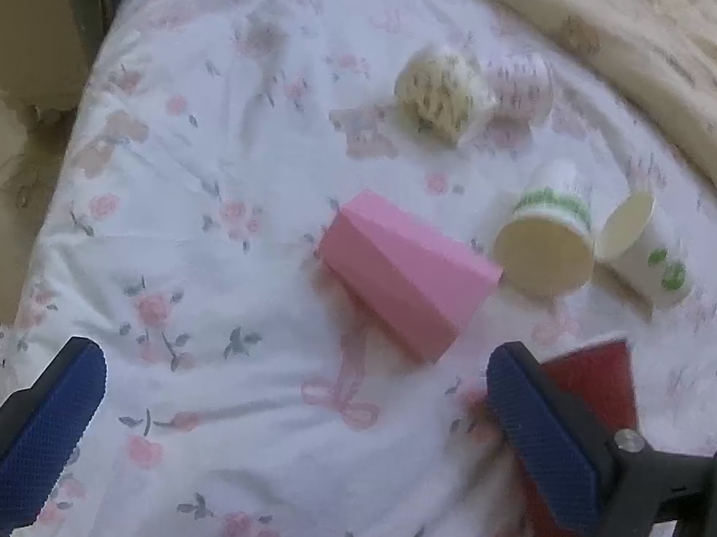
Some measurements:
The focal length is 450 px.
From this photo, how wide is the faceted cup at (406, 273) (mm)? 60 mm.
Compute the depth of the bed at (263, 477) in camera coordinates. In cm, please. 19.8 cm.
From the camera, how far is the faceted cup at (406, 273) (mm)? 227 mm.
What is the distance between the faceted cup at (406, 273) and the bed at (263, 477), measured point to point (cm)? 12.9 cm.
